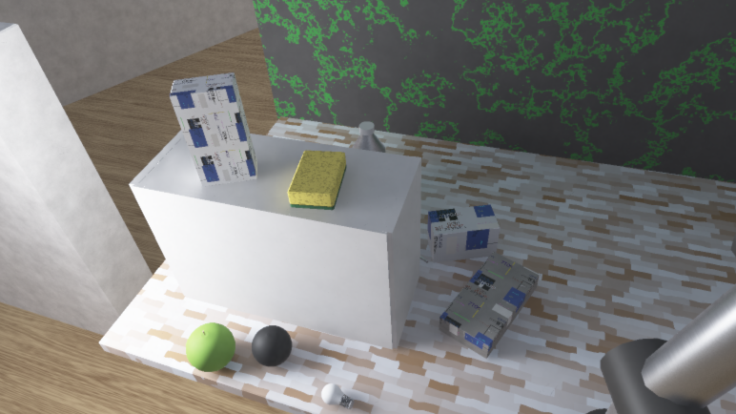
Which is nearest the camera out of the ball near [272, 345] and the box near [462, 233]? Reply in plain English.
The ball, it seems.
Estimate the camera's range to point [132, 303]. Reply in plain English.
Around 97.7 cm.
Need to know if point [347, 187] is further from the camera than point [481, 90]. Return a boolean.
False
please estimate depth for point [688, 60]
Reply in plain English.
It's about 98.4 cm away.
What is the distance between the camera and point [197, 337]? Reply in plain English.
83.0 cm from the camera.
Checking: how far is point [33, 108] from my camera right now? Reply in plain English.
131.8 cm or so.
What's the length of the vector from point [197, 337] to the ball near [272, 345]? Reply in plain English.
Approximately 12.2 cm.
Work out how far point [464, 295] is from the box near [462, 233]. Reply in plain English.
They're about 12.0 cm apart.
